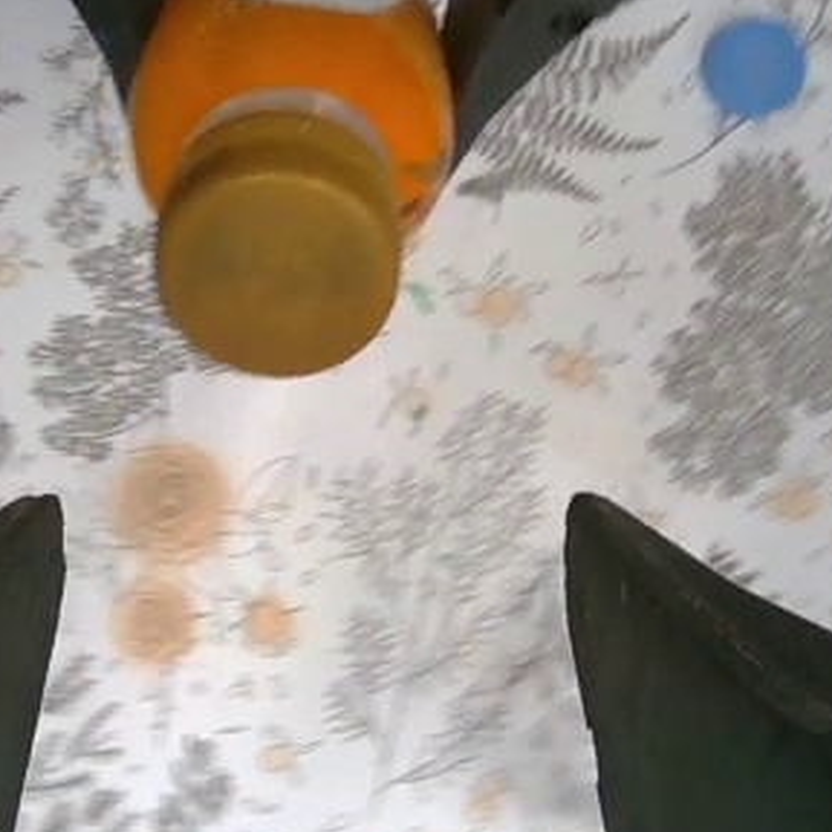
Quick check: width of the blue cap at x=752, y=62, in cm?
The blue cap at x=752, y=62 is approximately 3.5 cm in width.

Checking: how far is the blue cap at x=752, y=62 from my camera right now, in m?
Seen from the camera, the blue cap at x=752, y=62 lies at a depth of 0.381 m.

